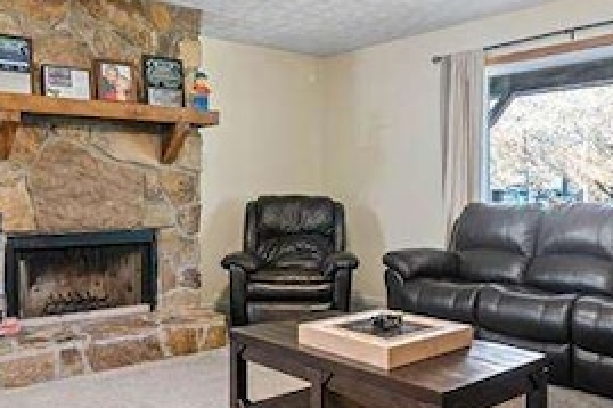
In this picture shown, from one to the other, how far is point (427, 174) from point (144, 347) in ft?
9.11

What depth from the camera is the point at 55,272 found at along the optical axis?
465 cm

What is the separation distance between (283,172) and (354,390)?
4086 mm

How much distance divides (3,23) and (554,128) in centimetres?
399

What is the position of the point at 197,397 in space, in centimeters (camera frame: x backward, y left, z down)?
(-367, 58, 102)

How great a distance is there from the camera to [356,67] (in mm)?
6409

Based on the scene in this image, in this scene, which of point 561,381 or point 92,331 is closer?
point 561,381

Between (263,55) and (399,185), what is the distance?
1.82m

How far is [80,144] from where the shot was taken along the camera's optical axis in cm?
463

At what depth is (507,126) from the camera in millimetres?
5336

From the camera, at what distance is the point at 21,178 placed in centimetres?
440

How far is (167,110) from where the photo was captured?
15.4 feet

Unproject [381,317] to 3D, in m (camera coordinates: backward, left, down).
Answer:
(-2.99, -0.35, 0.50)

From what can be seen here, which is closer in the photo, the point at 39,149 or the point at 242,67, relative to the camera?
the point at 39,149

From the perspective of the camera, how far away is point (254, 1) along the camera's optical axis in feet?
15.7

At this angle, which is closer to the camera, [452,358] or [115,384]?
[452,358]

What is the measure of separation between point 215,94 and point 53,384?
2.95 metres

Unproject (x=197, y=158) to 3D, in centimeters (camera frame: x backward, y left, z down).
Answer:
(-515, 83, -37)

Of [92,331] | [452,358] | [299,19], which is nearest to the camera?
[452,358]

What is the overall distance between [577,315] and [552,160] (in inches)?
72.2

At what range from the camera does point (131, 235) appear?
4828 millimetres

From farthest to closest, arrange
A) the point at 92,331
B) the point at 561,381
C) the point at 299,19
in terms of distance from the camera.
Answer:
1. the point at 299,19
2. the point at 92,331
3. the point at 561,381

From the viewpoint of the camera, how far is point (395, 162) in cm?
604
